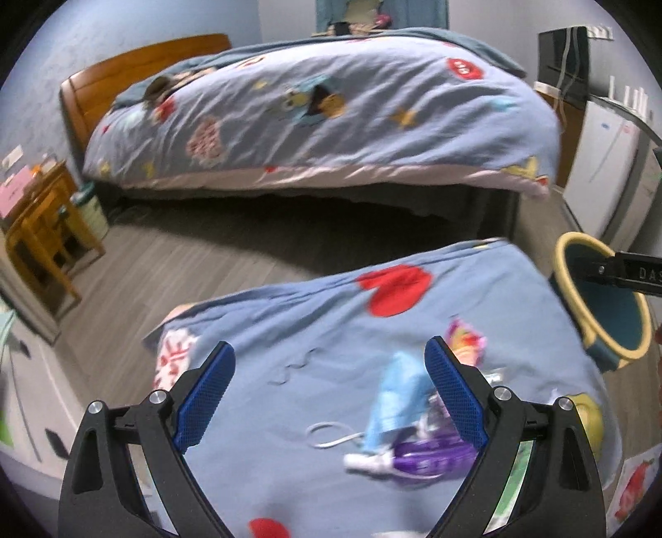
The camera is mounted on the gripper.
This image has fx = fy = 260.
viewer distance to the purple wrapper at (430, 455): 6.0 inches
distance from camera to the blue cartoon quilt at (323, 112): 17.8 inches
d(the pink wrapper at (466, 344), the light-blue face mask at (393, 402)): 3.8 inches
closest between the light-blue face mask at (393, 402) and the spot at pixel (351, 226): the light-blue face mask at (393, 402)
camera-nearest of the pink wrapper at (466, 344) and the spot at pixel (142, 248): the pink wrapper at (466, 344)
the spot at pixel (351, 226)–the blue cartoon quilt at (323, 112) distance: 14.4 inches
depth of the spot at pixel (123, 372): 18.2 inches
